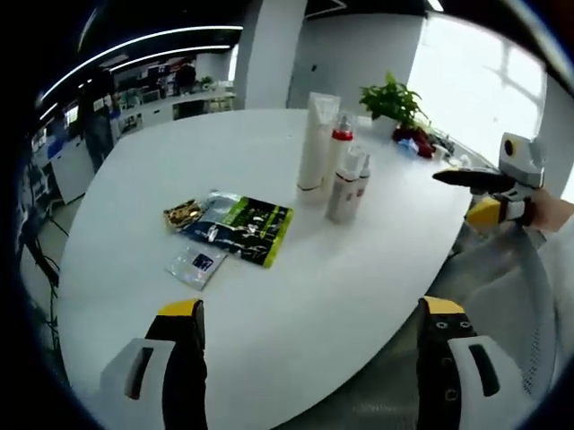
1. Camera-to-red collar at (342, 135) range, in inches? Return JSON.
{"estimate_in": 10.9}
2. How far into the scene is the white round desk at (296, 305), counting from the camera, in inches? Return JSON.
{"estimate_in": 7.7}
3. Taking the spot at pixel (455, 313) as the closer one, how much farther is the tall white tube at (315, 143), in inches? Return JSON.
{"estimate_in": 7.6}
4. Depth-wise, how much farther is the potted plant at (392, 100) than the spot at pixel (191, 176), in inches? Return JSON.
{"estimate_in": 17.3}
5. is the spot at pixel (347, 141) further away than 20 inches from cam
Return JSON.
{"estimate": false}
